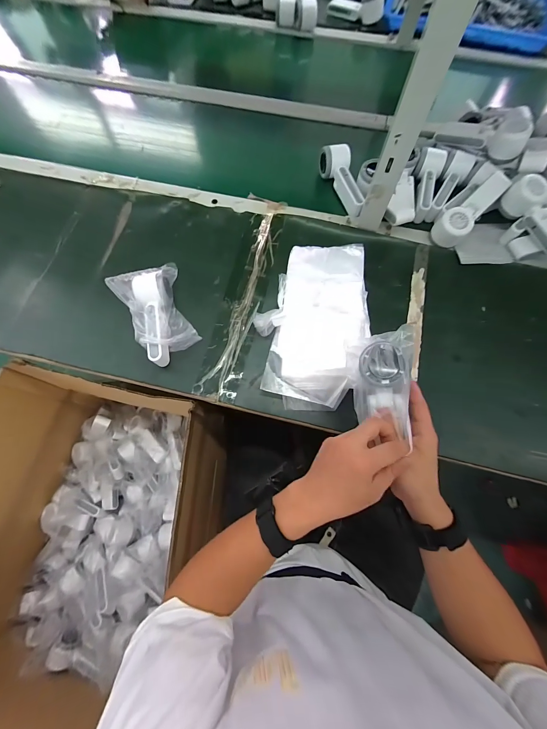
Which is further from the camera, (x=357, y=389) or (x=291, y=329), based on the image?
(x=291, y=329)

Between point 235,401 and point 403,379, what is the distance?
0.26m

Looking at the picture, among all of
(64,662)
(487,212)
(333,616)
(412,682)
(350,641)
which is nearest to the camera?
(412,682)

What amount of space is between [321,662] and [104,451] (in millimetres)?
734

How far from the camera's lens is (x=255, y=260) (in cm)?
55.3

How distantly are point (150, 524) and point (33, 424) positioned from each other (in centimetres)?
39.0

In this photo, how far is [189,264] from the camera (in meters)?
0.56

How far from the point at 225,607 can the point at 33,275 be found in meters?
0.66

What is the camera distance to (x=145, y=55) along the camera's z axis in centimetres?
94.0

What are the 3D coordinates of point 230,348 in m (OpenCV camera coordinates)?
(-0.077, -0.028, 0.499)

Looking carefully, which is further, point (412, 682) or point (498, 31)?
point (498, 31)

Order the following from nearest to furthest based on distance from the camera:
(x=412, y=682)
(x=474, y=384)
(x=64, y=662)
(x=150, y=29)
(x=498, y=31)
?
(x=412, y=682) < (x=474, y=384) < (x=64, y=662) < (x=498, y=31) < (x=150, y=29)

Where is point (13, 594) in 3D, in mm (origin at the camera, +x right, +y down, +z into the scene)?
(-678, 601, 734)

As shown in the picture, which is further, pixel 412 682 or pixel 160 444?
pixel 160 444

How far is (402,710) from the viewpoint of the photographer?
0.23 meters

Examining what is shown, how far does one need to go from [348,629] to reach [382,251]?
578 mm

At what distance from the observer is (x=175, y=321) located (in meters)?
0.50

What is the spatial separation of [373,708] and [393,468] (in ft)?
0.63

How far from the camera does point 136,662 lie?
0.27 metres

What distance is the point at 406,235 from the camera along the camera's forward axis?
0.65m

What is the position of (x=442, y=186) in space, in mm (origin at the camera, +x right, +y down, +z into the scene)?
(341, -360, 569)

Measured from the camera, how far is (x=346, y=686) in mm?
243

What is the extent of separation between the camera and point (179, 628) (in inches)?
10.88
